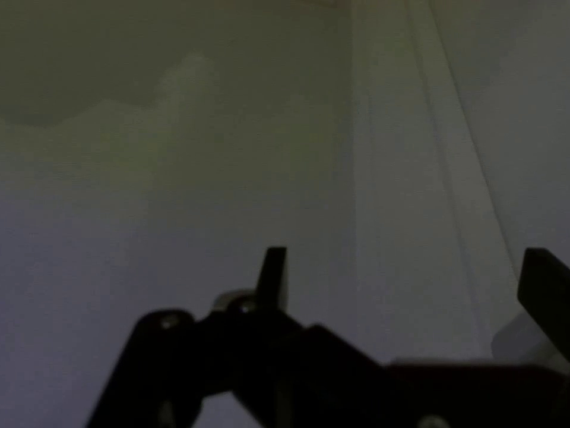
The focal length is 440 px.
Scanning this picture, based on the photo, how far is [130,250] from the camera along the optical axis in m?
0.40

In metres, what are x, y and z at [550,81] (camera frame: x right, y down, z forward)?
(0.183, -0.091, 0.286)

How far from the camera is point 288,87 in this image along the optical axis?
0.60 metres

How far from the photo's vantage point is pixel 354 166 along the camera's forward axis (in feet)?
1.12

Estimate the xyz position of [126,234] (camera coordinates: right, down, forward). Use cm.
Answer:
(-14.2, 1.9, 40.8)

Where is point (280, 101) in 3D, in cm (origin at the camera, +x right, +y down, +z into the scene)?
(-0.5, -14.7, 57.1)

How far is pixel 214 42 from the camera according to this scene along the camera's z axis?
66.4 centimetres

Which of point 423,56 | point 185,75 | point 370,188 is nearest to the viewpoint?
point 370,188

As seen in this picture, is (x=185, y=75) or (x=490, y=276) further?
(x=185, y=75)

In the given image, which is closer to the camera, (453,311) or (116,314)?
(453,311)

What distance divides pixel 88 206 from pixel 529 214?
0.38 m

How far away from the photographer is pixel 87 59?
23.14 inches

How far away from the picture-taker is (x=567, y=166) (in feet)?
0.82

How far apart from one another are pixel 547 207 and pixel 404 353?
129mm

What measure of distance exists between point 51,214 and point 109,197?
5.0 centimetres

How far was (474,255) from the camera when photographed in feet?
0.93

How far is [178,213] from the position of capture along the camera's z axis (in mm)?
427

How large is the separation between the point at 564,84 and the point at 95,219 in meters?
0.39

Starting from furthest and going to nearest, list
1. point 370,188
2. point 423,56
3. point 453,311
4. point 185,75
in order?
point 185,75 > point 423,56 > point 370,188 > point 453,311

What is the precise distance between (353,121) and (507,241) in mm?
166

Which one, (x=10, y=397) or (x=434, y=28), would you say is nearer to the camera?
(x=10, y=397)

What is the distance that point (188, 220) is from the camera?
16.59 inches

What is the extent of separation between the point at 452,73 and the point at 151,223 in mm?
341
